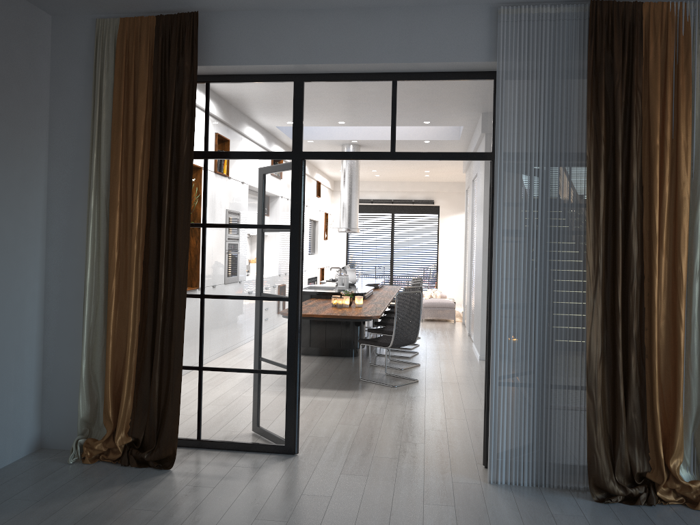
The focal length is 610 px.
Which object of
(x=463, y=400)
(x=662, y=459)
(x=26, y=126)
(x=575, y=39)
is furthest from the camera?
(x=463, y=400)

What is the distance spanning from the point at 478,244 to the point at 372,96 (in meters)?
5.14

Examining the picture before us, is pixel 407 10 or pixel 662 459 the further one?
pixel 407 10

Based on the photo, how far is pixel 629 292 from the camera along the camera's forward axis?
3.69 meters

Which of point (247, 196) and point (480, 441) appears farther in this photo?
point (480, 441)

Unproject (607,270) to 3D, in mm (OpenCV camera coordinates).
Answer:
(1576, 145, 3712)

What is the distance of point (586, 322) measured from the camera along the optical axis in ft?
11.9

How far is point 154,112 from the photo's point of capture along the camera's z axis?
4139 mm

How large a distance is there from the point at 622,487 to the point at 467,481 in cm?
91

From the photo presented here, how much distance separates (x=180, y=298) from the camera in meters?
3.99

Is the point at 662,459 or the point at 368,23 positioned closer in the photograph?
the point at 662,459

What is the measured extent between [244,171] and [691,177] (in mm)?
2926

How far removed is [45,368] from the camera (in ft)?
14.1

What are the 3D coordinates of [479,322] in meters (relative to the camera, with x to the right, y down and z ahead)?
(1.80, 1.06, 8.42)

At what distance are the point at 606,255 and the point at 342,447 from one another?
90.3 inches

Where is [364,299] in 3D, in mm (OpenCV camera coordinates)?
(187, 708, 8076)

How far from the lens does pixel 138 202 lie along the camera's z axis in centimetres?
411

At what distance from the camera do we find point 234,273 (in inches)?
172

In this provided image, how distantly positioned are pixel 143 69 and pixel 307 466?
2919 millimetres

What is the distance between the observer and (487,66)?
4033 mm

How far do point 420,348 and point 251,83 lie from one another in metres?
5.72

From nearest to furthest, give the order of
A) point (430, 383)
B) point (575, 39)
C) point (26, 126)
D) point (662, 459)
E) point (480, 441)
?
point (662, 459) → point (575, 39) → point (26, 126) → point (480, 441) → point (430, 383)

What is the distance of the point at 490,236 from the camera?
4.12 metres
